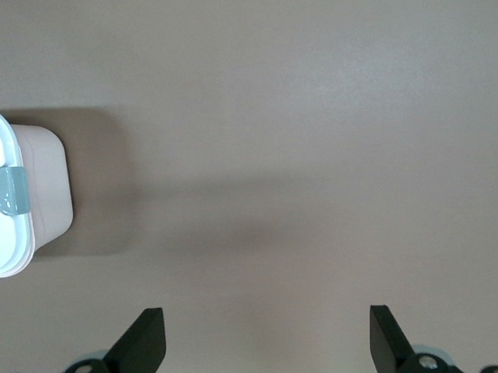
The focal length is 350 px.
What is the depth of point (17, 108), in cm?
59.8
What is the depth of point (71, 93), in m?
0.59
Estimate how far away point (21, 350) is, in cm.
68.7
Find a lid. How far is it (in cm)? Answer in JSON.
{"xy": [16, 234], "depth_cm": 47.8}
